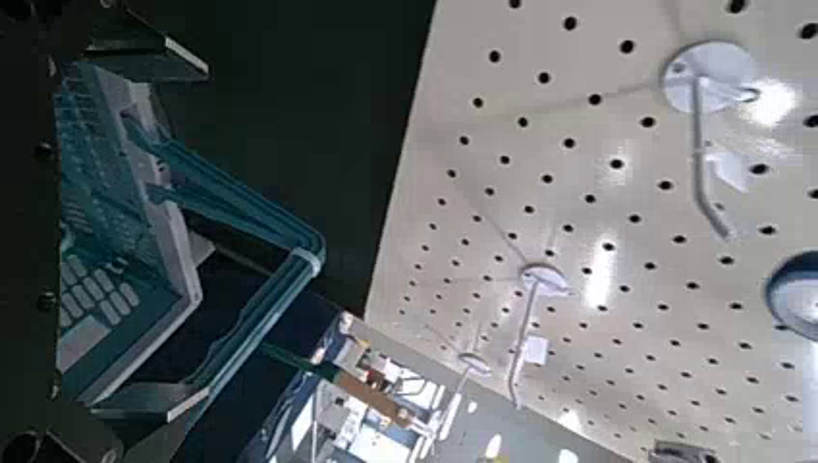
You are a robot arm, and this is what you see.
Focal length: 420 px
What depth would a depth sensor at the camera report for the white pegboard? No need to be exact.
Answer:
about 24 cm
